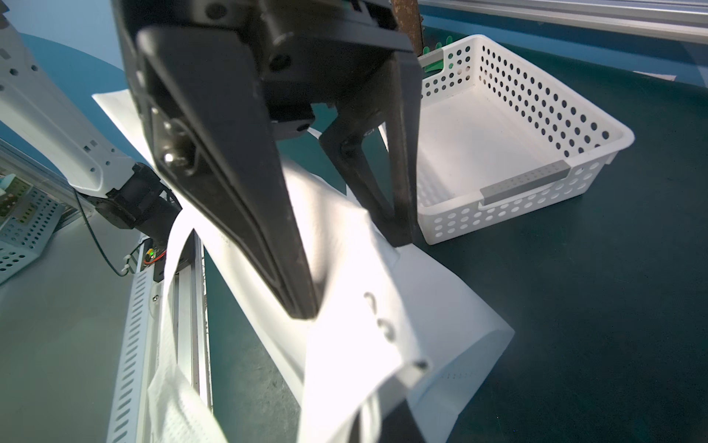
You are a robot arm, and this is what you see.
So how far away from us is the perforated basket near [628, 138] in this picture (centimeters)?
approximately 23.2 centimeters
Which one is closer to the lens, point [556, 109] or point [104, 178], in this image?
point [556, 109]
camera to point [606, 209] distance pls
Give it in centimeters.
approximately 28.1 centimeters
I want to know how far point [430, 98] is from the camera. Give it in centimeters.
approximately 48.4 centimeters
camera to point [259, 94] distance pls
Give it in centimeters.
approximately 7.5 centimeters
